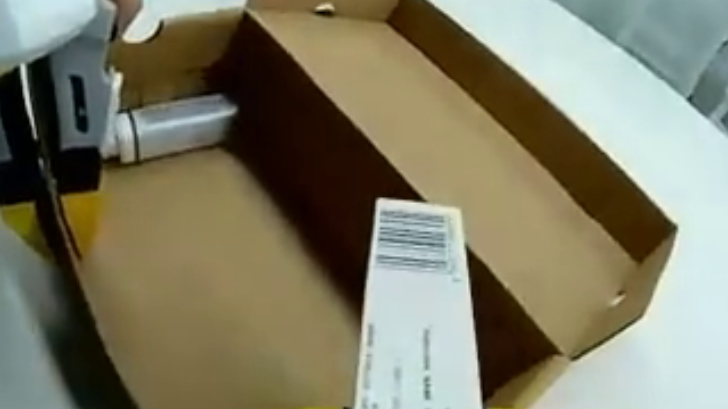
To pick up the barcode label at pixel x=415, y=239, how wide is it across?
approx. 2.2 cm

Please tell me the depth of the brown cardboard shoe box at pixel x=221, y=269 as seen from the camera.
approx. 26.8 cm

